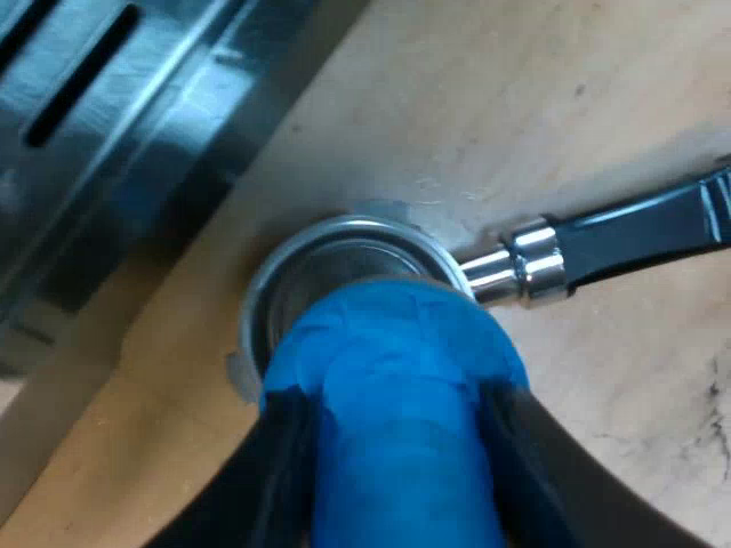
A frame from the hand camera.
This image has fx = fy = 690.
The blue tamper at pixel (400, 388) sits 10.8 cm from the camera.
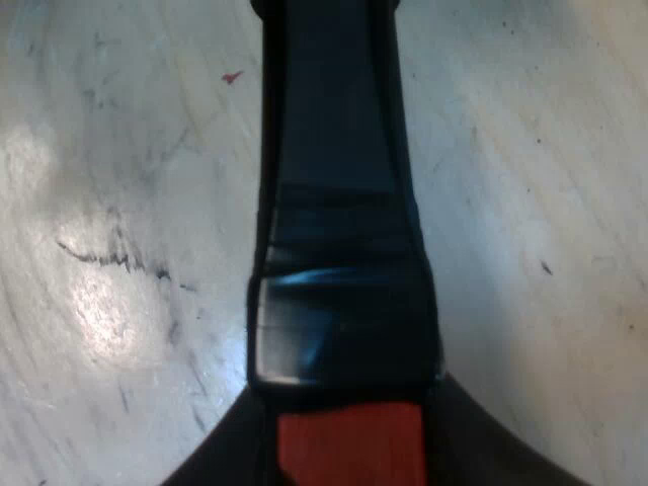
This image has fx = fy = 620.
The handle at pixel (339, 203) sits 8.5 cm from the camera.
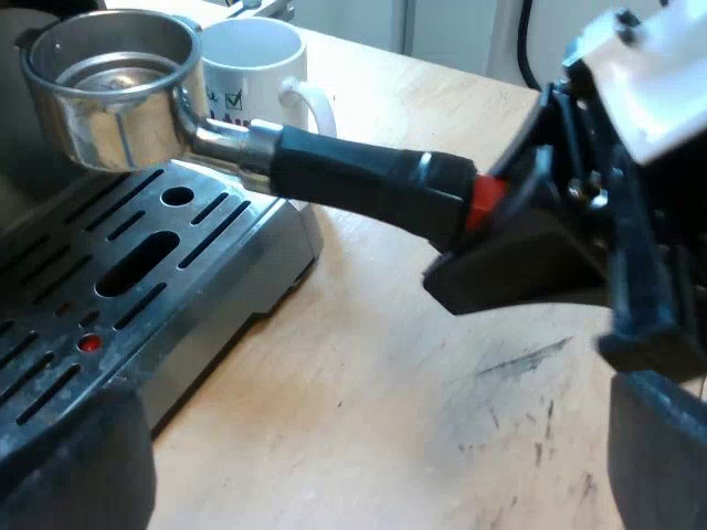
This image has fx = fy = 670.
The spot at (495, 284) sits 23.0 cm from the camera.
